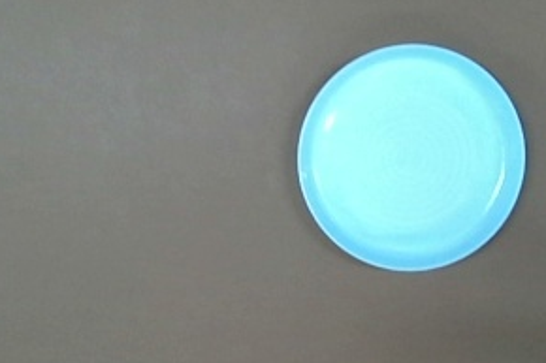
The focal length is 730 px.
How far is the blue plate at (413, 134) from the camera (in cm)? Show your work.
Physical size ~ 18.6 cm
Edges: (298, 157), (524, 157)
Size in the image = 524 - 298 = 226 px
Distance from the camera = focal length * physical size / size in the image = 730 * 18.6 / 226 = 60.1 cm
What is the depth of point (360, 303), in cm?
63.9
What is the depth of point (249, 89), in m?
0.62
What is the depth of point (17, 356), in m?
0.67
